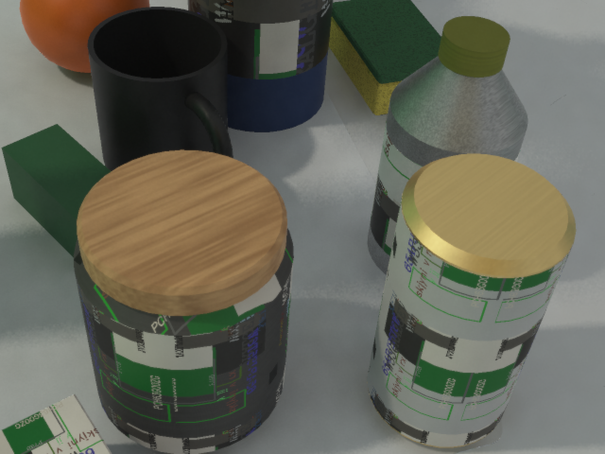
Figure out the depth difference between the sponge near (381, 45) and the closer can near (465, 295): 251 millimetres
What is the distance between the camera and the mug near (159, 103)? 438 millimetres
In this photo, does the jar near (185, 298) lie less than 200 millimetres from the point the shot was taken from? No
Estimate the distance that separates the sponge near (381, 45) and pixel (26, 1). 224 millimetres
